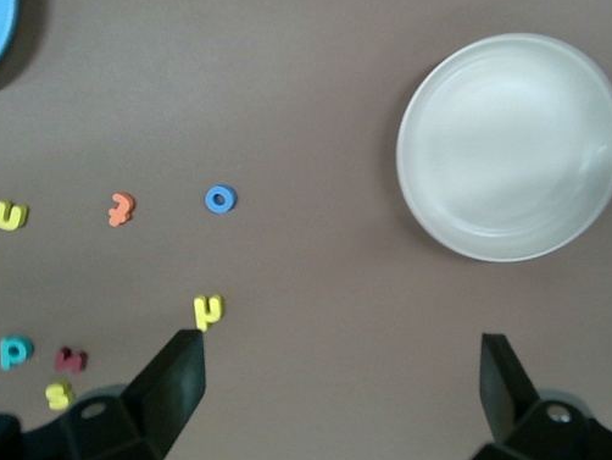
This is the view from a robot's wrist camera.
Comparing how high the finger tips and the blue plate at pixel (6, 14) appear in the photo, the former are lower.
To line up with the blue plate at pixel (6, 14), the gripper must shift left.
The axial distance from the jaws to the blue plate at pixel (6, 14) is 24 centimeters.
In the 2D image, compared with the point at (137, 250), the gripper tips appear lower.
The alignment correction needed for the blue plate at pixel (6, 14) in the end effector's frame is 29 centimeters to the left and 16 centimeters up.
